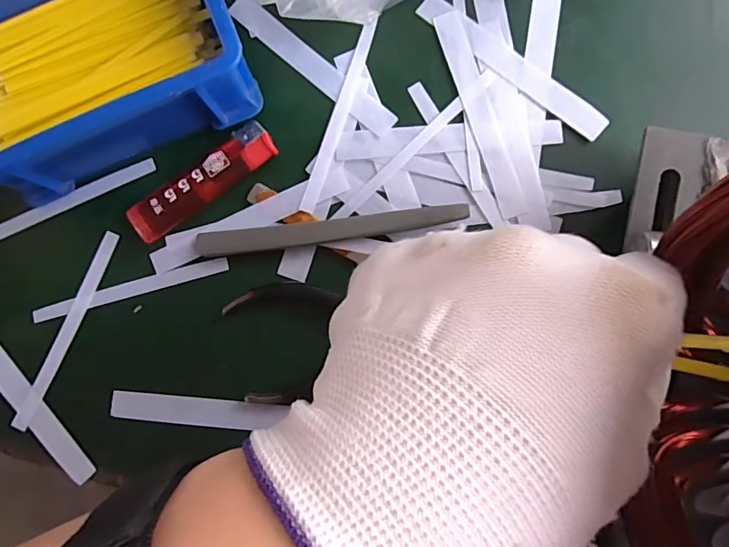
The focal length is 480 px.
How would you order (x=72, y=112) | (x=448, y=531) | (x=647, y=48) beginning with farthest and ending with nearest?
(x=647, y=48)
(x=72, y=112)
(x=448, y=531)

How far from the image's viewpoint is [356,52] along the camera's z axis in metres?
0.251

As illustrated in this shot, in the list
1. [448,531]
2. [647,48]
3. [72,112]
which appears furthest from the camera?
[647,48]

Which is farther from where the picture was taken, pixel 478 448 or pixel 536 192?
pixel 536 192

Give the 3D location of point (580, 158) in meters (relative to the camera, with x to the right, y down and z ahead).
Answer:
(0.103, -0.055, 0.242)

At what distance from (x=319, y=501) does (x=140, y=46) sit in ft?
0.756

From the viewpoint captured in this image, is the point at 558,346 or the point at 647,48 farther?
the point at 647,48

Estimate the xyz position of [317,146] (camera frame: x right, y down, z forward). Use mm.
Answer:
(-24, -65, 247)

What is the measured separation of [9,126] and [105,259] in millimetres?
79

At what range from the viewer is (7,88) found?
0.230m

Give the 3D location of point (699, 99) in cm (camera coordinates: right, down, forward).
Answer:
(22.1, -11.5, 34.2)

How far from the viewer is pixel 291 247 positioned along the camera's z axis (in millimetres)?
243

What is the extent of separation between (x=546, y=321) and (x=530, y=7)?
0.684 feet

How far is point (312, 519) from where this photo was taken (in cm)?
9.8

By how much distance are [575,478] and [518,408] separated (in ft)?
0.056

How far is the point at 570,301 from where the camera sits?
10.5 centimetres

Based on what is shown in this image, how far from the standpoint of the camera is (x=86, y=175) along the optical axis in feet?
0.822

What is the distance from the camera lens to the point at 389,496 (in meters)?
0.098

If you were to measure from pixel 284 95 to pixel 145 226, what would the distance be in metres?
0.099

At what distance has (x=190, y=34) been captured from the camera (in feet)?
0.741

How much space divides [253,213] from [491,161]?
12.1cm

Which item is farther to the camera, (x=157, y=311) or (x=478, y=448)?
(x=157, y=311)

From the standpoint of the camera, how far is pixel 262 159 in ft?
0.792
